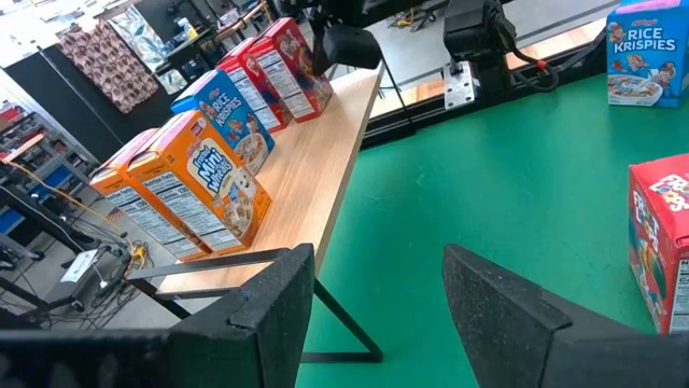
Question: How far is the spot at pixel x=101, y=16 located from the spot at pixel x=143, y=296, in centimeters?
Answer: I get 422.9 cm.

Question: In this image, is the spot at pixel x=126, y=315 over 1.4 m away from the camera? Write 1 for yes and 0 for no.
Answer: 1

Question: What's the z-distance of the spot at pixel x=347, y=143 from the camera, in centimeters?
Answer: Its depth is about 40.2 cm.

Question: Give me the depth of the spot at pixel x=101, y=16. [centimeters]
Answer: Its depth is about 453.4 cm.

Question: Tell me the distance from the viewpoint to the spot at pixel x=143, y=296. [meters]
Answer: Its depth is about 2.268 m.

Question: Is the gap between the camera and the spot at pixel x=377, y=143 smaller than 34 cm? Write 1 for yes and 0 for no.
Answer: 0

